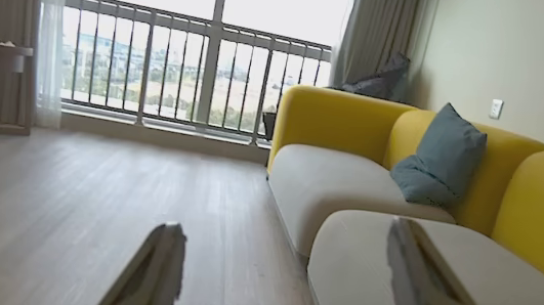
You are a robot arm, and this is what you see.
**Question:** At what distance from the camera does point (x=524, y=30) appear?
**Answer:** It's 7.1 ft away.

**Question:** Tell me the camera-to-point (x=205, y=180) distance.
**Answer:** Depth: 9.5 ft.

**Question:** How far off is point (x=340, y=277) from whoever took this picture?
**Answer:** Approximately 4.2 ft.

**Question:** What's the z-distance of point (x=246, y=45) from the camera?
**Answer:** 12.1 ft, roughly.

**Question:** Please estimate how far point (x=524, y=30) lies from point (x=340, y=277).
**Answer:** roughly 5.0 ft

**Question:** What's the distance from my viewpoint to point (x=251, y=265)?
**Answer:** I'd estimate 6.2 ft.

